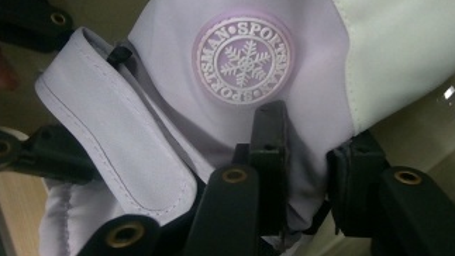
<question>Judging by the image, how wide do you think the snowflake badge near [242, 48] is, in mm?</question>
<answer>Best guess: 26 mm.</answer>
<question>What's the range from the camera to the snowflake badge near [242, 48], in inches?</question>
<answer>Looks like 3.1 in.</answer>
